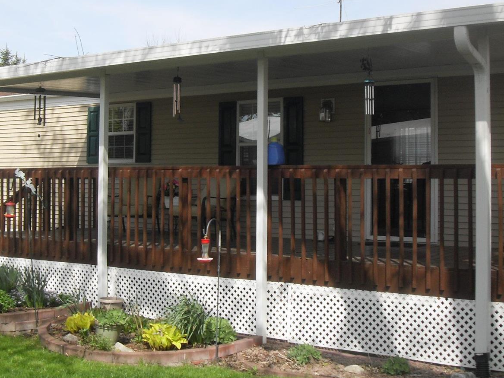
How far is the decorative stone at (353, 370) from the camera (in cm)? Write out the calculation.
Opposite edges: (345, 366), (364, 371)
True span ≈ 17.0 cm
Apparent span = √((364 − 345)² + (371 − 366)²) = 20 px
Focal length ≈ 740 px
Distance from the camera = focal length × true span ÷ apparent span = 740 × 17.0 ÷ 20 = 629.0 cm
